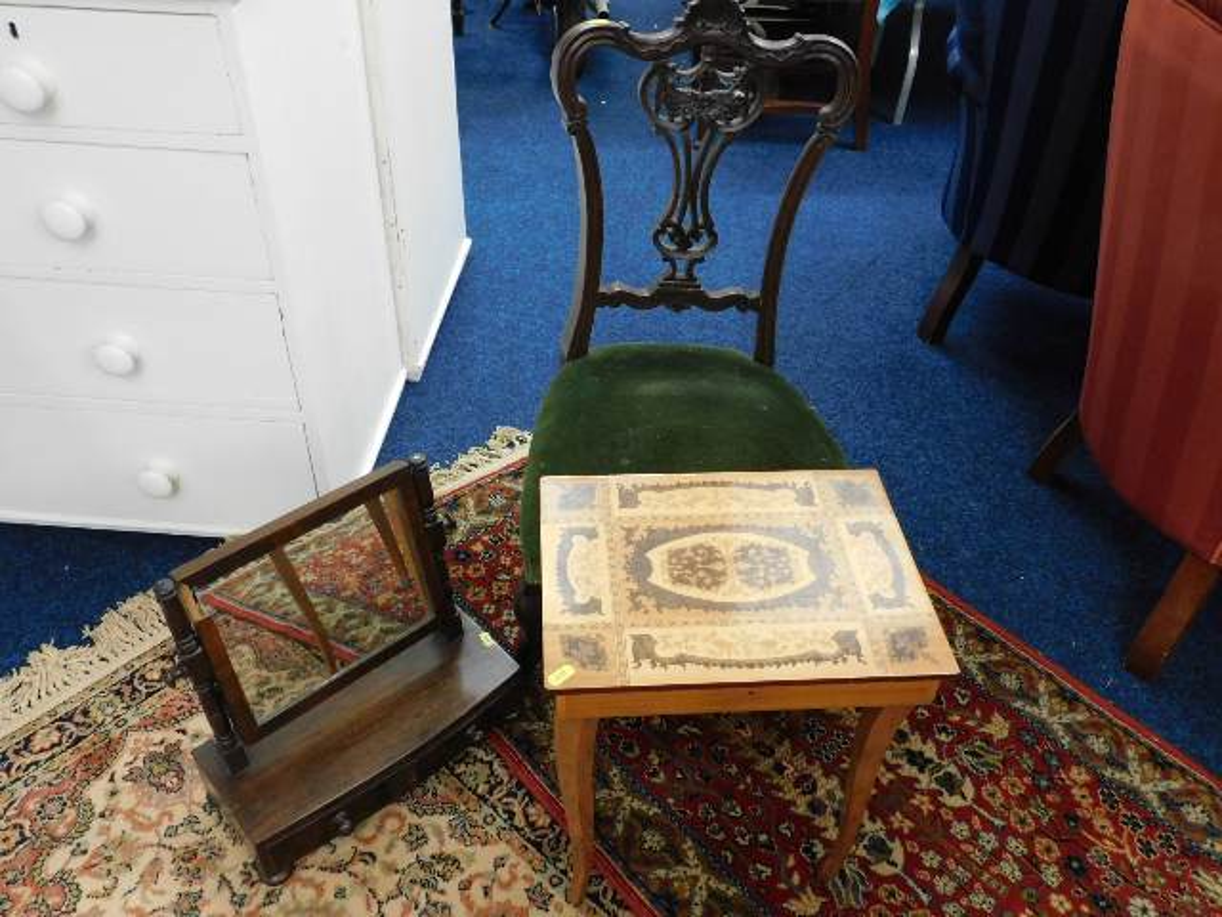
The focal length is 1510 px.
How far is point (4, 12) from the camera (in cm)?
180.7
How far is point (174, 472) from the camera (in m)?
2.27
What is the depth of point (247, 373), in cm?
213.5
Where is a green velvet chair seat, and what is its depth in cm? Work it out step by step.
Position in the image: (667, 421)
Edge pixels: (533, 440), (808, 405)
Size in pixels = √((808 − 533)² + (440 − 405)²) = 277 px
Actual size ≈ 37.5 cm
Distance from the camera = focal length × actual size / size in pixels = 1510 × 37.5 / 277 = 204.4 cm
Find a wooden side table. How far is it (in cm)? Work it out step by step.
Position in the image: (732, 614)
Edge pixels: (545, 618), (930, 614)
Size in pixels = √((930 − 545)² + (618 − 614)²) = 385 px
Actual size ≈ 44.7 cm
Distance from the camera = focal length × actual size / size in pixels = 1510 × 44.7 / 385 = 175.3 cm
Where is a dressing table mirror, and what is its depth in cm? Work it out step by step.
Position in the image: (331, 660)
Edge pixels: (258, 870), (396, 465)
Size in pixels = √((396 − 258)² + (870 − 465)²) = 428 px
Actual size ≈ 56.6 cm
Distance from the camera = focal length × actual size / size in pixels = 1510 × 56.6 / 428 = 199.7 cm
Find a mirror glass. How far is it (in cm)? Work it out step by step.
Position in the image: (319, 606)
Edge pixels: (228, 692), (421, 533)
Size in pixels = √((421 − 228)² + (692 − 533)²) = 250 px
Actual size ≈ 33.2 cm
Distance from the camera = focal length × actual size / size in pixels = 1510 × 33.2 / 250 = 200.5 cm
